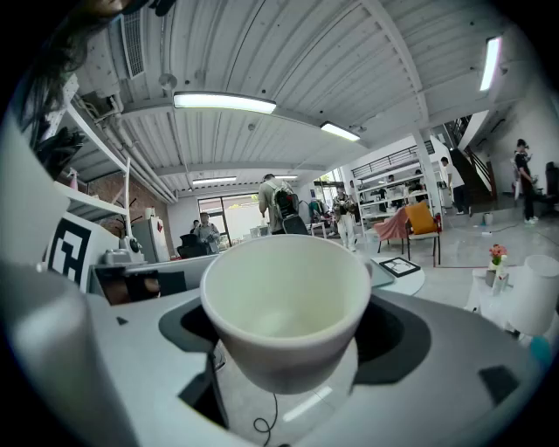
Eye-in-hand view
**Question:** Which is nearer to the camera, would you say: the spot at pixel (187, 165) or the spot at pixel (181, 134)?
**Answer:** spot at pixel (181, 134)

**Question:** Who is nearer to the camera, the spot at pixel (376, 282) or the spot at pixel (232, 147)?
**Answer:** spot at pixel (376, 282)

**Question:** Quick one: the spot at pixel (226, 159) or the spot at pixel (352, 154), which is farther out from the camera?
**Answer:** spot at pixel (352, 154)

